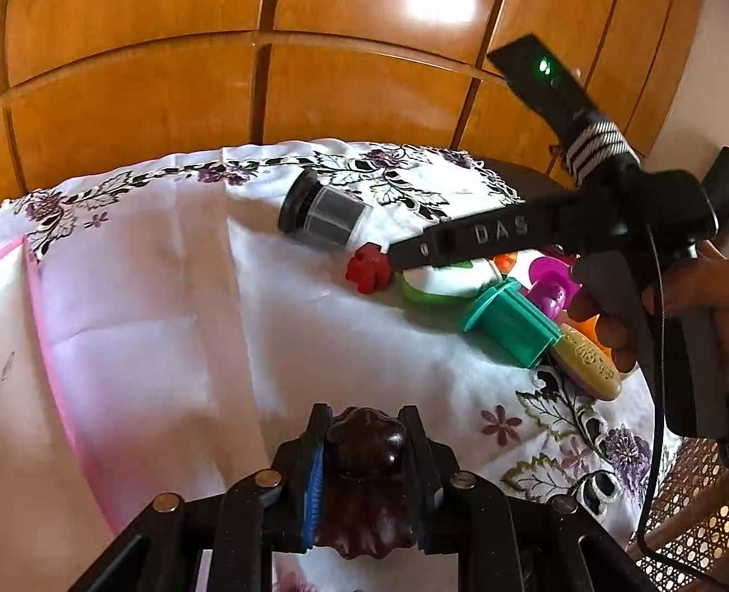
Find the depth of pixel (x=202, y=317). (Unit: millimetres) 191 millimetres.
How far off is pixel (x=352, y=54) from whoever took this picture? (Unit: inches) 16.1 inches.
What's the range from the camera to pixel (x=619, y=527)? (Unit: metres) 0.130 metres.
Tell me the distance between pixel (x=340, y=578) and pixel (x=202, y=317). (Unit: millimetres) 163 millimetres.
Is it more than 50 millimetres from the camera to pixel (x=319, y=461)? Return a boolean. True
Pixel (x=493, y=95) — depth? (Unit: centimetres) 55.3 centimetres.
